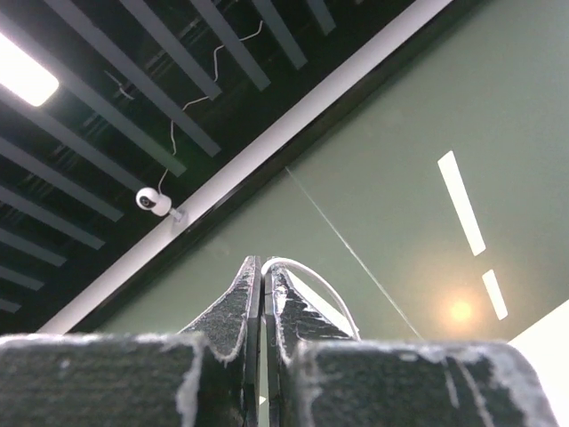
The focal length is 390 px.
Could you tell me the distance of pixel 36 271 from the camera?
4.780 feet

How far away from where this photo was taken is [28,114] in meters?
1.06

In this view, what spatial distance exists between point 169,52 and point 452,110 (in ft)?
2.76

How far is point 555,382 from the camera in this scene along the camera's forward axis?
0.60 metres

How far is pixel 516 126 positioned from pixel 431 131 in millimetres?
211

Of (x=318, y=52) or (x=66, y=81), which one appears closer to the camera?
(x=66, y=81)

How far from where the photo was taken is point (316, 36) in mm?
1318

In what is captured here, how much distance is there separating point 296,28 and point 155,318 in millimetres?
1097

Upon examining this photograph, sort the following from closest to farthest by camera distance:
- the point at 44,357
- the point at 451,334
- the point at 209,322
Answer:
the point at 44,357 < the point at 209,322 < the point at 451,334

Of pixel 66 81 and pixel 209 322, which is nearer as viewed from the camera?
pixel 209 322

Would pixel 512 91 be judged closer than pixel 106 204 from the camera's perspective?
Yes

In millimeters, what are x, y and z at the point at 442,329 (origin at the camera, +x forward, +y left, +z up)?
(836, -339, -250)

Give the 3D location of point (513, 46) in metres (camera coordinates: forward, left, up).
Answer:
(1.130, -0.662, 0.483)

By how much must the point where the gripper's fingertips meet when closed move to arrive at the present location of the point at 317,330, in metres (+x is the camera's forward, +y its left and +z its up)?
(-0.071, -0.014, -0.005)

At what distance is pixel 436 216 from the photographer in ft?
3.21

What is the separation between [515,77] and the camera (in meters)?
1.08

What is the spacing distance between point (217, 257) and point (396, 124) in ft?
2.38

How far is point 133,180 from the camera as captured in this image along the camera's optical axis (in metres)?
1.30

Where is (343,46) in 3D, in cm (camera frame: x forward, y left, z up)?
(135.7, -20.6, 58.6)

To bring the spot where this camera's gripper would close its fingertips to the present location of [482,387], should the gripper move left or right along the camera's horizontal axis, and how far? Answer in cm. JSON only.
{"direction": "right", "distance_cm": 2.4}

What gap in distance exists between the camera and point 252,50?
1.28 meters

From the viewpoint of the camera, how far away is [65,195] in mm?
1313

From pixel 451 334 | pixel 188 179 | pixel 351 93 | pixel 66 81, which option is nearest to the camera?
pixel 451 334

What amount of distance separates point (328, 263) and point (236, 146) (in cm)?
60.3

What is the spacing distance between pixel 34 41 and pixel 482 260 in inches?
48.27

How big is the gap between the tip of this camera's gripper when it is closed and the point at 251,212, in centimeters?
118.6

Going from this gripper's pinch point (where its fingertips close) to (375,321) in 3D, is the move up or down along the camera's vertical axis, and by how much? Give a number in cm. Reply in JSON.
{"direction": "down", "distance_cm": 23.7}
